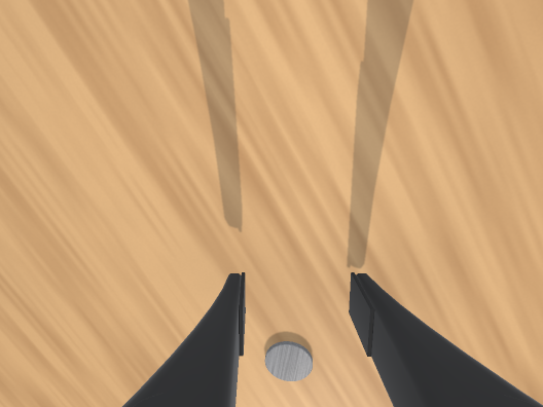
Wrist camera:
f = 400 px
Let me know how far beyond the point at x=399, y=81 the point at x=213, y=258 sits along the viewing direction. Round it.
1 inch
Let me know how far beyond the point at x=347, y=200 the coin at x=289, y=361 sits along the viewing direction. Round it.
1 inch
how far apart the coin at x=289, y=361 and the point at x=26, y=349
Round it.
4 inches
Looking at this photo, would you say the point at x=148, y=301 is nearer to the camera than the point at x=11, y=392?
yep
